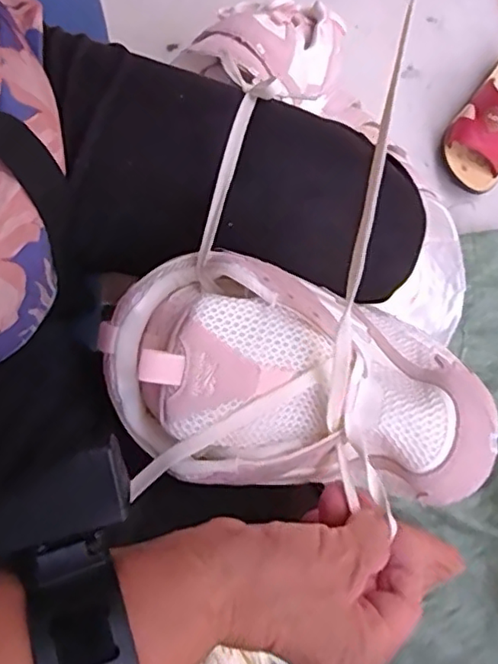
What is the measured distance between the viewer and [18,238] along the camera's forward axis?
0.314 meters

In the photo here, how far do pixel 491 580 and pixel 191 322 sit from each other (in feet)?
2.085

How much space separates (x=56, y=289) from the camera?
38.2cm

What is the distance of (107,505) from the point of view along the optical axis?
258 mm

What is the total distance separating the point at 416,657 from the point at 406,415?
21.43 inches

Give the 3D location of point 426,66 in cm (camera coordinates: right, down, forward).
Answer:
(25.6, -38.8, 85.1)

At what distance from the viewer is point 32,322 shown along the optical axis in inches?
14.56

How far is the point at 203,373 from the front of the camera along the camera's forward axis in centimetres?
30.9

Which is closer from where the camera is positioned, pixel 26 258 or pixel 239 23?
pixel 26 258

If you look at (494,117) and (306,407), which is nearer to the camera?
(306,407)

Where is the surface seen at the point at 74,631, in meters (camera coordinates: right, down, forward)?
(-0.066, 0.108, 0.238)

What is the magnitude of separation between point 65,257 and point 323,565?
22.4 centimetres

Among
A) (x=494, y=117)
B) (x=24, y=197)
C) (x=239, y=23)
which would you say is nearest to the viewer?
(x=24, y=197)

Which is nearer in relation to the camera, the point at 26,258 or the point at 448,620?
the point at 26,258

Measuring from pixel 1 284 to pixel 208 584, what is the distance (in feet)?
0.584

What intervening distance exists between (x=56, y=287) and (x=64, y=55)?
15.6cm

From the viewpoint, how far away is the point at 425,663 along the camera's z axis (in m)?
0.770

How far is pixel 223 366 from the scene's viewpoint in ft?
1.023

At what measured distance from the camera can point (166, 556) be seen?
26.6cm

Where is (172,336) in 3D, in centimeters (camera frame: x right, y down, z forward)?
(-4.1, 0.1, 31.4)

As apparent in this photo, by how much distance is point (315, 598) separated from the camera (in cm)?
27.5

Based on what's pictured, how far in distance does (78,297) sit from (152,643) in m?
0.242

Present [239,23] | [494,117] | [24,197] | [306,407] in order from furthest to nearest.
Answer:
[494,117], [239,23], [306,407], [24,197]
